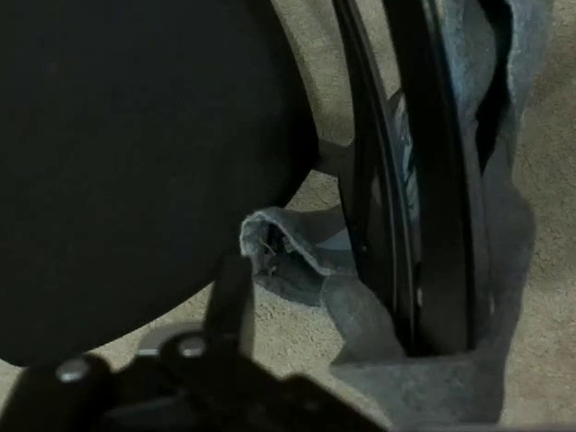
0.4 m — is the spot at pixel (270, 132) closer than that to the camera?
no
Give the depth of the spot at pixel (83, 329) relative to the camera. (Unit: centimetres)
68.5 cm
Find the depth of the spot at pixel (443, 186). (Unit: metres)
0.169 m
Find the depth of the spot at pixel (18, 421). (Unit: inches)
3.8 in
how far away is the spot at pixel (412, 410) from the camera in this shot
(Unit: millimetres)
174 mm
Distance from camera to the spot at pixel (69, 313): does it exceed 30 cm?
yes
